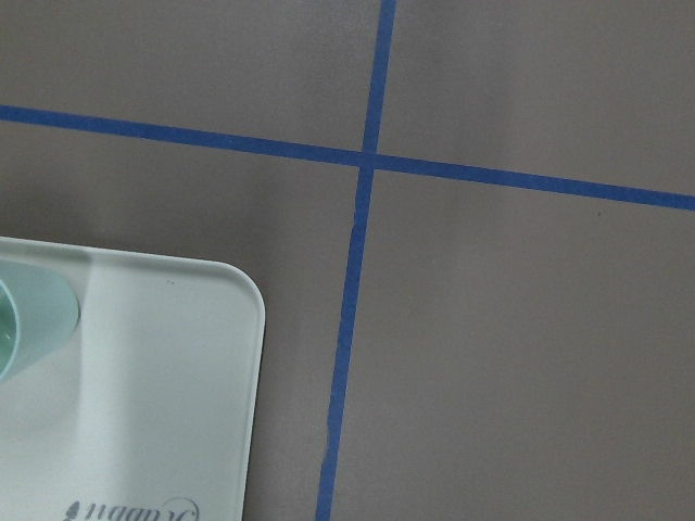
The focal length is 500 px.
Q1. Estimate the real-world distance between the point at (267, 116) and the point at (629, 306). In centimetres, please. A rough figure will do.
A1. 28 cm

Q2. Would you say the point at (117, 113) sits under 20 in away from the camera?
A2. yes

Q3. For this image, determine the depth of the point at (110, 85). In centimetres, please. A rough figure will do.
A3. 33 cm

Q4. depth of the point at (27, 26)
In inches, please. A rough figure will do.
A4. 13 in

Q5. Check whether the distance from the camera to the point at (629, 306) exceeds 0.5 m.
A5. no

